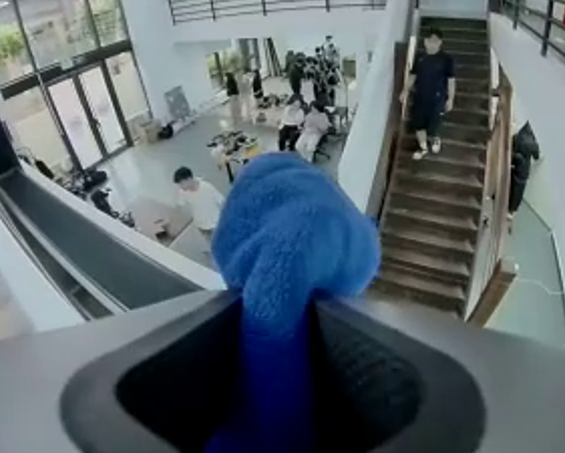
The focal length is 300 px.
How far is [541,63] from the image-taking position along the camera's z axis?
1783 mm

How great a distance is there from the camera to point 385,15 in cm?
285.3

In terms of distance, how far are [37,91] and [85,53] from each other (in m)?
1.441

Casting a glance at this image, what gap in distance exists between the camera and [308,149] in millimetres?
5734

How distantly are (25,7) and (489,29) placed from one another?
8873 mm

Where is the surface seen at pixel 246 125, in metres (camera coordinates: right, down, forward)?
(-0.946, -2.575, 7.495)

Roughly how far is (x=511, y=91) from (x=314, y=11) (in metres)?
4.066

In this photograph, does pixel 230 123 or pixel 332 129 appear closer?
pixel 332 129

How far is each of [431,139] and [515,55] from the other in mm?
1559

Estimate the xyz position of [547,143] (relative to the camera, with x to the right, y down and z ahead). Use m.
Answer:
(1.778, -0.431, 1.606)

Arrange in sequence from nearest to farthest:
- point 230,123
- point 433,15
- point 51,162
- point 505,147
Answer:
1. point 505,147
2. point 433,15
3. point 51,162
4. point 230,123

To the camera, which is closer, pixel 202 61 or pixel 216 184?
pixel 216 184

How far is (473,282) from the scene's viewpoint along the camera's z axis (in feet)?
10.591

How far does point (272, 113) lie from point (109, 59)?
4318 mm

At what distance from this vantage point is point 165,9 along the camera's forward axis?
20.710 ft

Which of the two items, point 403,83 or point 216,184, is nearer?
point 403,83

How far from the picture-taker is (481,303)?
2686 millimetres

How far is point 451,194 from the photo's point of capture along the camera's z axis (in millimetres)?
3600

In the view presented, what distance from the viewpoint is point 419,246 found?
11.885 feet

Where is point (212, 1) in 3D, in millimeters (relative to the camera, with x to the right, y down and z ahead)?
(-1696, -5212, 5698)

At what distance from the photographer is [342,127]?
6117 millimetres

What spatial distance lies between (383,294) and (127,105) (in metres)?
7.212

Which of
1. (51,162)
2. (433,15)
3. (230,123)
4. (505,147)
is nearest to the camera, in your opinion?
(505,147)
